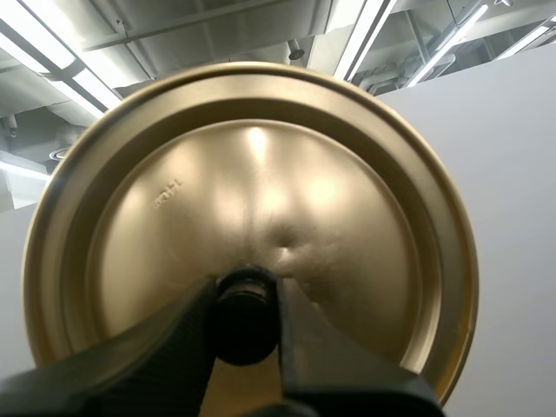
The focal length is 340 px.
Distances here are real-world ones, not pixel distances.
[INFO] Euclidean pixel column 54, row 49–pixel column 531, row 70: 1.293 meters
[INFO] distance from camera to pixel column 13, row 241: 0.333 meters
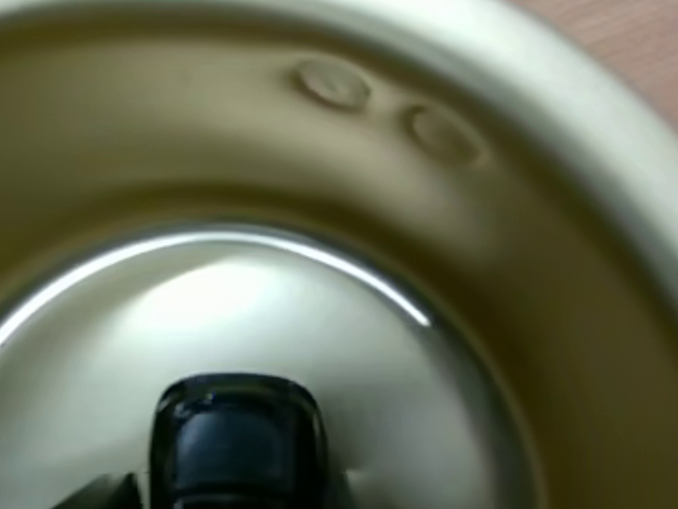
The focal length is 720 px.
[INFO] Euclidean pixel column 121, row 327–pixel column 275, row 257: 0.034 meters
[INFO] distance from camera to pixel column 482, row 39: 0.081 meters
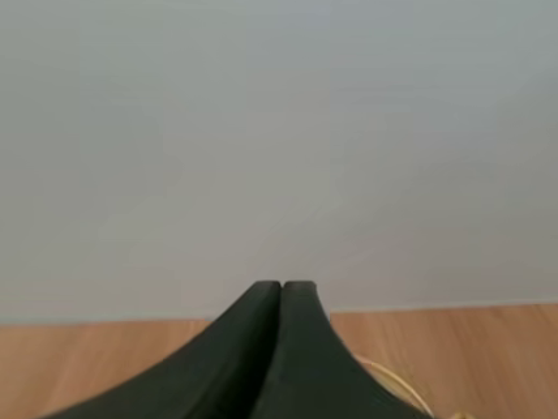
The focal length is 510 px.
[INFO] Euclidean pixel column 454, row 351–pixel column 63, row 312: 0.376 meters
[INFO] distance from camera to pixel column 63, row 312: 0.525 meters
